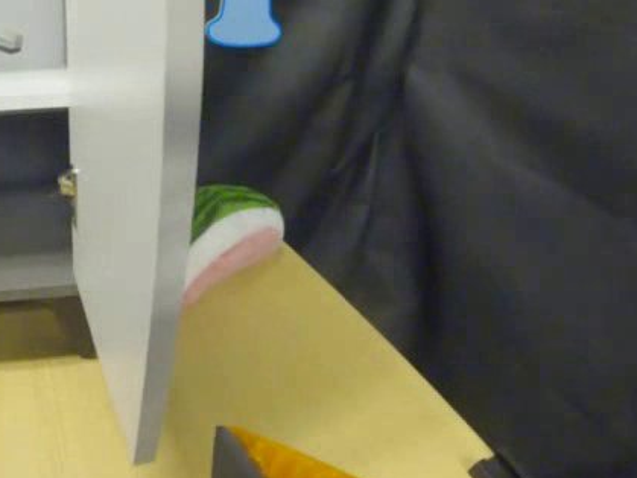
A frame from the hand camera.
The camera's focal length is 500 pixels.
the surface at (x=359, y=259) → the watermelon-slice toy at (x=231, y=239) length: 54 centimetres
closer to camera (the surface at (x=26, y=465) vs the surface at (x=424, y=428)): The surface at (x=26, y=465)
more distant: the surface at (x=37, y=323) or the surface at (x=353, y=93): The surface at (x=353, y=93)
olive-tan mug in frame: NO
